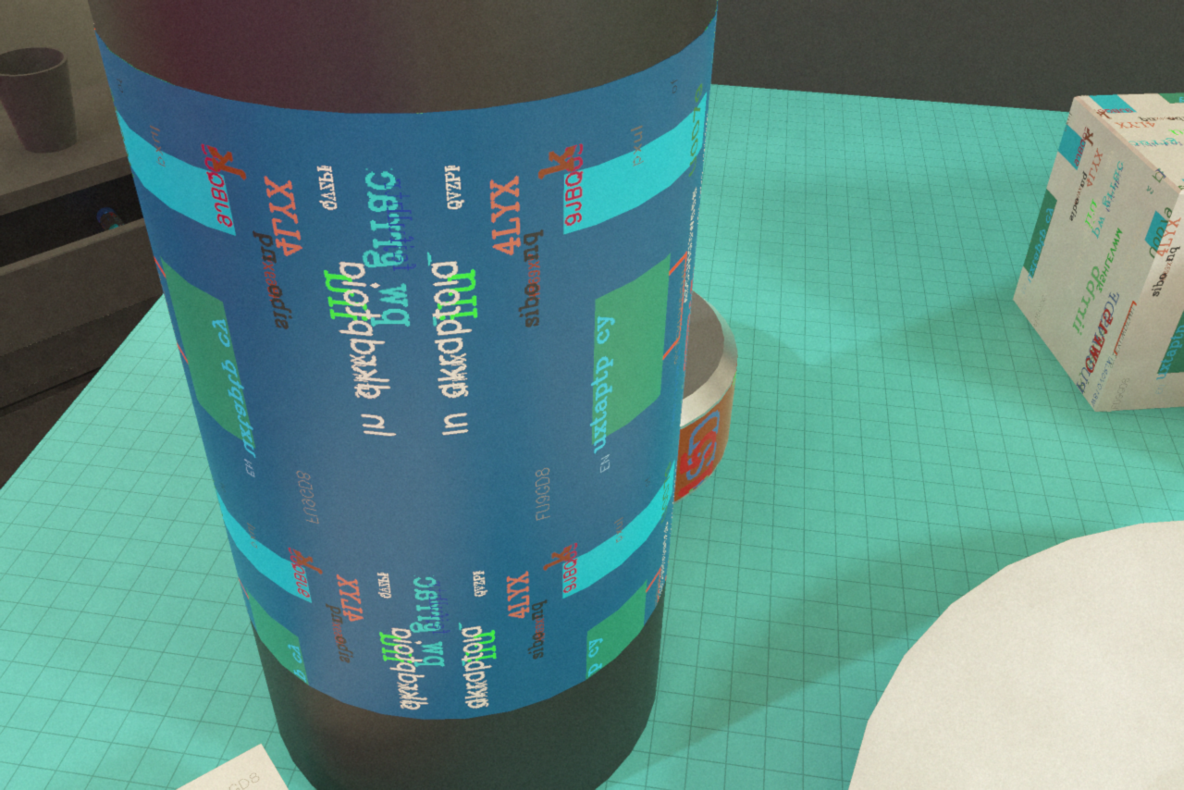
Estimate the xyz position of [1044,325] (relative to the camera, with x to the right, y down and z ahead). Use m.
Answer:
(0.147, -0.023, 0.361)

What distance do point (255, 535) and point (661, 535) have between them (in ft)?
0.24

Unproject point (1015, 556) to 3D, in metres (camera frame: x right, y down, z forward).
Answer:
(0.109, 0.042, 0.288)

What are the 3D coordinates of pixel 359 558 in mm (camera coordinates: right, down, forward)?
(-36, 26, 174)

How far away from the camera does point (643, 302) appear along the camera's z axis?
0.534 ft

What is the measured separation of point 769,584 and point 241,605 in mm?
130

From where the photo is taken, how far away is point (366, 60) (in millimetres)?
124

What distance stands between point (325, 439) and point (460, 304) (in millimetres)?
32

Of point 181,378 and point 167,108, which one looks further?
point 181,378

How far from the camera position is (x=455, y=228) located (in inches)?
5.43

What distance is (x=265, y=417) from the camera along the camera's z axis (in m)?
0.16

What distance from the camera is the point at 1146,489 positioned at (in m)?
0.31

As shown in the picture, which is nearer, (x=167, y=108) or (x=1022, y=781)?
(x=167, y=108)

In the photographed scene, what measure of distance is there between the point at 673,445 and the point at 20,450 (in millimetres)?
1040

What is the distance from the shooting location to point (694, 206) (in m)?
0.17

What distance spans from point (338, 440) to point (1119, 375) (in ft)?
0.83

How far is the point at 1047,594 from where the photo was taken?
25.0cm

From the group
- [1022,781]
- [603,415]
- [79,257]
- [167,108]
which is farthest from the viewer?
[79,257]

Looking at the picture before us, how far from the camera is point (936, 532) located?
11.58 inches

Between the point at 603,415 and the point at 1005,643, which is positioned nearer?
the point at 603,415

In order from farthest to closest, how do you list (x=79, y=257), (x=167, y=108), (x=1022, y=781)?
(x=79, y=257) → (x=1022, y=781) → (x=167, y=108)

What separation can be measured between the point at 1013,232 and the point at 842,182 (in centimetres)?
6.9

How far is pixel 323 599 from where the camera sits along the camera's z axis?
18.4 centimetres
